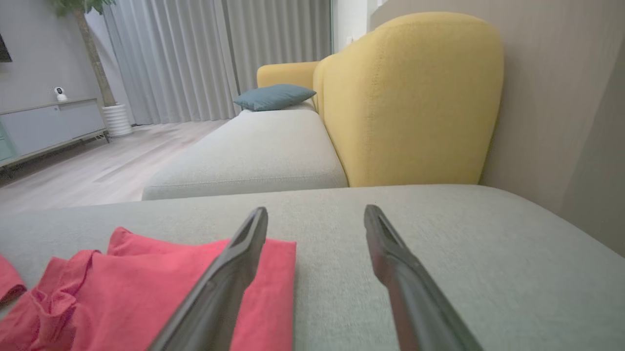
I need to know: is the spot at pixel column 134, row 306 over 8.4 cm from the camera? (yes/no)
Yes.

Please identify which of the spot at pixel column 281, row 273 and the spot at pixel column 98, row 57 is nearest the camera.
The spot at pixel column 281, row 273.

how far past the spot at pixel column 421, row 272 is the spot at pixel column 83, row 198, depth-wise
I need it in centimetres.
Around 129.3 cm.

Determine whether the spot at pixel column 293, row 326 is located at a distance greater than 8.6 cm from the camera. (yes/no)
Yes.

